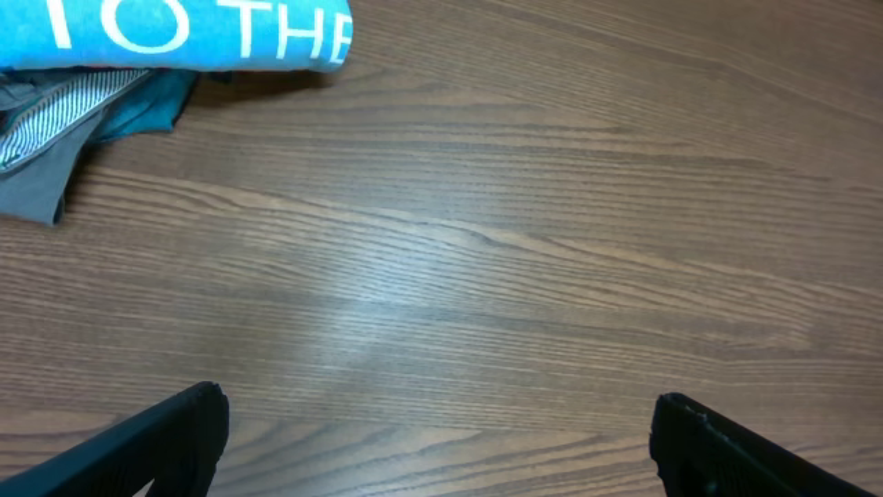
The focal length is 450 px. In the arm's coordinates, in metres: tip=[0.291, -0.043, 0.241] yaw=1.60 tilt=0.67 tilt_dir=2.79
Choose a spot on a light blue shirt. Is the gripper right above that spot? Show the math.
Light blue shirt: pixel (203, 35)
Where the gripper would land: (345, 346)
Gap right in the picture ≈ -0.093 m
Gap up in the picture ≈ 0.177 m
Picture right, in the arm's axes = (cos(yaw), sin(yaw)) = (cos(1.60), sin(1.60)) = (-0.029, 1.000)
Picture up, in the arm's axes = (-sin(yaw), cos(yaw)) = (-1.000, -0.029)
Move = gap right × picture right + gap up × picture up = -0.093 × (-0.029, 1.000) + 0.177 × (-1.000, -0.029) = (-0.174, -0.098) m
New position = tip + move = (0.291, -0.043) + (-0.174, -0.098) = (0.117, -0.141) m
Length of the move = √((-0.174)² + (-0.098)²) = 0.200 m
Lined up (within 0.02 m)? 0.200 ≥ 0.02, so no
